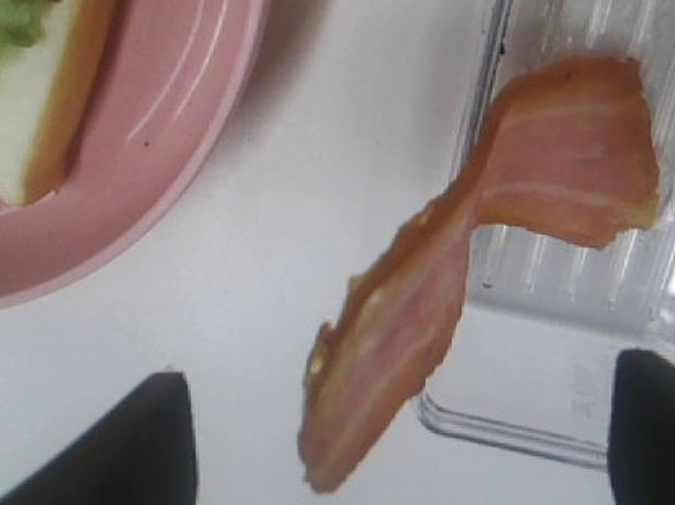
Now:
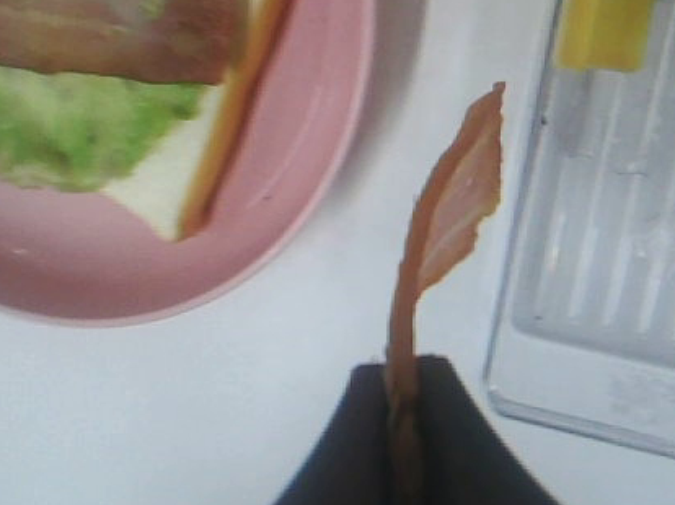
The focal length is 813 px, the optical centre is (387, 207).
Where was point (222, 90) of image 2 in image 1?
[71, 5]
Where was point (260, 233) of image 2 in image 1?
[141, 190]
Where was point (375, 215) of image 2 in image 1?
[291, 162]
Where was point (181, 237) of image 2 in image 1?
[32, 198]
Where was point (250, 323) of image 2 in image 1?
[141, 292]
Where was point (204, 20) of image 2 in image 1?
out of view
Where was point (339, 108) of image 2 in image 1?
[234, 29]
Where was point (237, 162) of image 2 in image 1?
[107, 95]
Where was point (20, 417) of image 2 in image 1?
out of view
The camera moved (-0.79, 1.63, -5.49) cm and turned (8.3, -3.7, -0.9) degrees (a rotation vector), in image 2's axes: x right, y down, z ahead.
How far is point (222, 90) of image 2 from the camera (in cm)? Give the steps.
Match in image 1: (71, 5)
Lens distortion: small
With the camera's turn undone = (71, 5) rotated by (-8.3, 3.7, 0.9) degrees = (139, 125)
Disparity in x = 139 - 222 = -83 px
Pixels from centre = 139 - 387 = -248 px
Depth = (focal length × move right - pixels from centre × move ahead) / disparity = (813 × (-0.79) - (-248) × (-5.49)) / (-83) = (-642.27 - 1361.52) / (-83) = -2003.79 / (-83) = 24.1 cm
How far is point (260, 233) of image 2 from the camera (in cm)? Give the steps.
Match in image 1: (141, 190)
Lens distortion: small
With the camera's turn undone = (141, 190) rotated by (-8.3, 3.7, 0.9) degrees = (195, 304)
Disparity in y = 304 - 233 = 71 px
Pixels from centre = 304 - 207 = 97 px
Depth = (focal length × move down - pixels from centre × move ahead) / disparity = (813 × 1.63 - 97 × (-5.49)) / 71 = (1325.19 - (-532.53)) / 71 = 1857.72 / 71 = 26.2 cm
